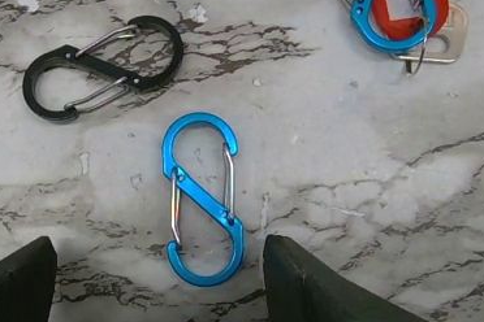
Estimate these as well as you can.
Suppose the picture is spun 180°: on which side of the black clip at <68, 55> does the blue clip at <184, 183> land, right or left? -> left
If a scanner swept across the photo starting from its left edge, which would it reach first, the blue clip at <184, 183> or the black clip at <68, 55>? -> the black clip
